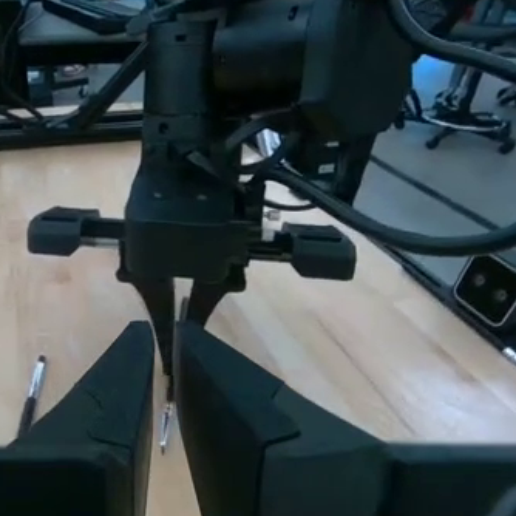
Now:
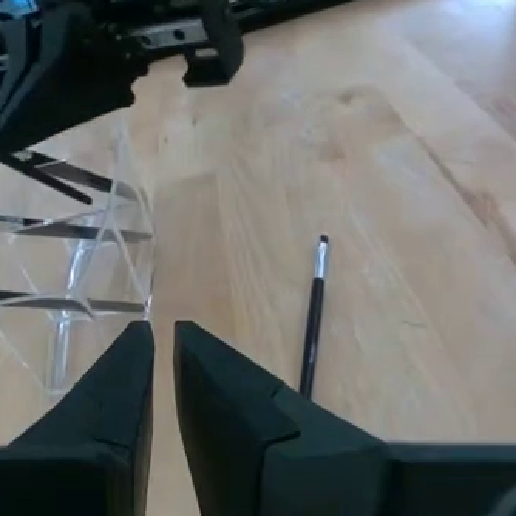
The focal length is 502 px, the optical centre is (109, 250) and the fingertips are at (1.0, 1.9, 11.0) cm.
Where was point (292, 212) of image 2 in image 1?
[20, 329]
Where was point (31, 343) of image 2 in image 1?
out of view
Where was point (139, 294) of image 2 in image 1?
out of view
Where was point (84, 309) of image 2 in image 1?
out of view
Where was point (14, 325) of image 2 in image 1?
out of view
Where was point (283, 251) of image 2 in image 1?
[5, 368]
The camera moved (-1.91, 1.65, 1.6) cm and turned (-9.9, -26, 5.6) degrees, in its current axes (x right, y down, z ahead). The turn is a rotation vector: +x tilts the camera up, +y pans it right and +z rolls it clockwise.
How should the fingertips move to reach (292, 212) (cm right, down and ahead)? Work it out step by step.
Match in image 1: (20, 329)
Lens distortion: small
Corrected for the turn = (20, 329) rotated by (9.9, 26, -5.6) degrees = (256, 238)
Disparity in x = 256 - 292 = -36 px
Pixels from centre = 256 - 109 = 147 px
Depth = (focal length · move right - pixels from centre · move ahead) / disparity = (502 · (-1.91) - 147 · 1.6) / (-36) = (-958.82 - 235.2) / (-36) = -1194.02 / (-36) = 33.2 cm
Right of the camera = (x - centre x) · depth / focal length = (292 - 109) · 33.2 / 502 = 12.1 cm
Down from the camera = (y - centre y) · depth / focal length = (212 - 250) · 33.2 / 502 = -2.5 cm
Offset = (right, down, depth) - fingertips = (12.1, -2.5, 33.2) - (1.0, 1.9, 11.0) = (11.1, -4.4, 22.2) cm
Between the fingers? no
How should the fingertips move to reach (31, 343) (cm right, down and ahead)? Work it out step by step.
Match in image 1: out of view, so can't triangulate
Depth by eye ≈ 31.8 cm
Right of the camera = (x - centre x) · depth / focal length = (31 - 109) · 31.8 / 502 = -4.9 cm
Down from the camera = (y - centre y) · depth / focal length = (343 - 250) · 31.8 / 502 = 5.9 cm
Offset = (right, down, depth) - fingertips = (-4.9, 5.9, 31.8) - (1.0, 1.9, 11.0) = (-5.9, 4.0, 20.8) cm
Between the fingers? no
